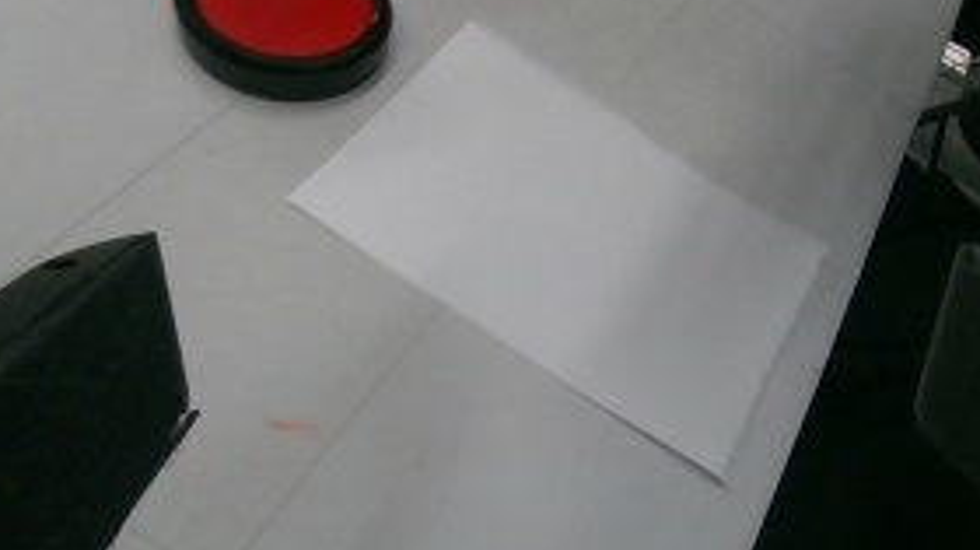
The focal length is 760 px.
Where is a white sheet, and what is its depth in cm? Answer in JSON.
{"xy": [509, 194], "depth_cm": 24.5}
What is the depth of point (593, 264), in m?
0.239
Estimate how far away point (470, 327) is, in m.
0.218
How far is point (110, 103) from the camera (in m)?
0.226
